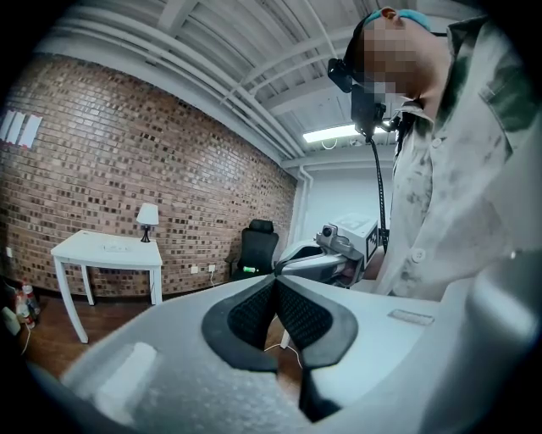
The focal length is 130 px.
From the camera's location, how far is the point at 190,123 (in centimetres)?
97.9

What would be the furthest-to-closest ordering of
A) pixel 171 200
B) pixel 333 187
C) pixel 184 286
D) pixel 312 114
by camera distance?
pixel 333 187
pixel 312 114
pixel 184 286
pixel 171 200

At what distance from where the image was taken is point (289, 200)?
2.543m

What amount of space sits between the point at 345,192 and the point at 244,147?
69.50 inches

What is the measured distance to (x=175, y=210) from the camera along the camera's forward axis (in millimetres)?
1032

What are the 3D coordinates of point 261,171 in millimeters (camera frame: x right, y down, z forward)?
(-173, -673, 1855)

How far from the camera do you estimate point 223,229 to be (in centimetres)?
147.6

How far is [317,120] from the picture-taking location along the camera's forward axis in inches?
59.48

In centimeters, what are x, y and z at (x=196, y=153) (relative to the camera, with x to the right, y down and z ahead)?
(-76.7, -64.2, 110.5)

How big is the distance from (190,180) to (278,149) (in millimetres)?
1554

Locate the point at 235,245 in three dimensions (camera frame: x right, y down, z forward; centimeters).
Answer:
(-49.0, 38.7, 163.6)

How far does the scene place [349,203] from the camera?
1963 millimetres

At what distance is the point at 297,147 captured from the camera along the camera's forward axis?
176.7 centimetres

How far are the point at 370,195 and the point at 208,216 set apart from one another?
2374mm

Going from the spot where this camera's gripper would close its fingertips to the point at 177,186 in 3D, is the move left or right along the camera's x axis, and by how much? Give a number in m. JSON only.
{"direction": "left", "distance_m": 0.900}

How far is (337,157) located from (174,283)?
103.72 inches

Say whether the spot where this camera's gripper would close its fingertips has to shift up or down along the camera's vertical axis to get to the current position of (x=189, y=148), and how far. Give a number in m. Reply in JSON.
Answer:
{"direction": "up", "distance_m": 0.718}

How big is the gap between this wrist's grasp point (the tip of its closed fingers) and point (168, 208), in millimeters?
1300

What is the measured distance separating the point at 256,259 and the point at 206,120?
165.8 centimetres

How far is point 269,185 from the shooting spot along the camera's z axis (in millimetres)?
2039

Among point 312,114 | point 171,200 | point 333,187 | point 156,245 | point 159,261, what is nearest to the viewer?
point 159,261

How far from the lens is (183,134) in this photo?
3.144ft

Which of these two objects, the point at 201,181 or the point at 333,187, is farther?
the point at 333,187

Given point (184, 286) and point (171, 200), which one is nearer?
point (171, 200)

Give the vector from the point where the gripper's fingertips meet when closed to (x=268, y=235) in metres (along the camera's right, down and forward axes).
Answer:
(-0.063, 0.169, 1.372)

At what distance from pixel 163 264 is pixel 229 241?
79.1 centimetres

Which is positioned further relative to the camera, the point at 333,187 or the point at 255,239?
the point at 333,187
